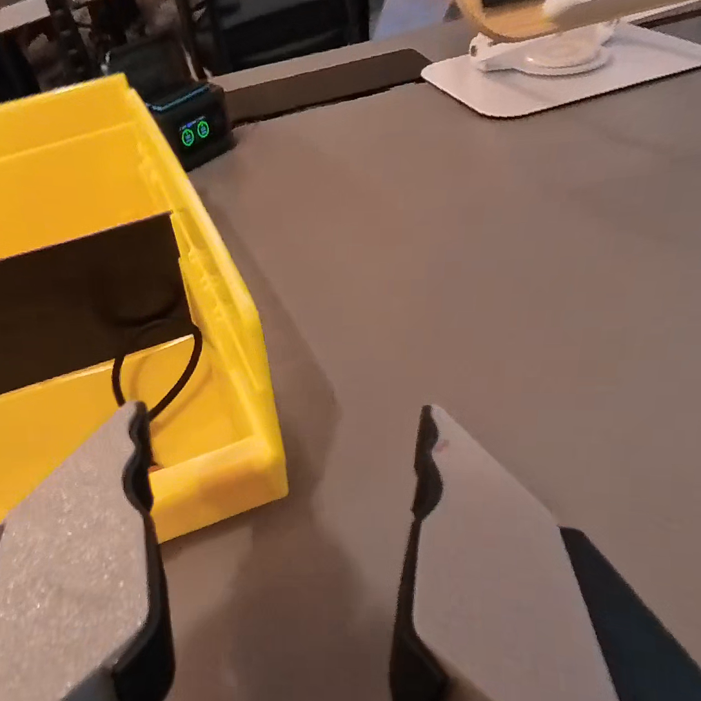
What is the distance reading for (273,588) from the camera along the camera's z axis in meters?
0.192

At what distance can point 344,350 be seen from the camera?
30.0 centimetres

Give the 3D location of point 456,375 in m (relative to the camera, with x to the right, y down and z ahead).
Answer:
(0.053, 0.017, 0.281)

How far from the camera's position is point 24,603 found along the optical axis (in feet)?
0.210

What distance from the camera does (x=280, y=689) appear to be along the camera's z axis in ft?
0.533

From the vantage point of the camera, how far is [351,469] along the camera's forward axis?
0.775 ft

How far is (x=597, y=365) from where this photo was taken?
281 millimetres

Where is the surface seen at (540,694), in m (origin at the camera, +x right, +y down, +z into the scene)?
(0.024, 0.043, 0.060)

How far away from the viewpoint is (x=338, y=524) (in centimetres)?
21.4

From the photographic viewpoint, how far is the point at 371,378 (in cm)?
28.3

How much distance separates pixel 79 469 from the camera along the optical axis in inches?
3.70
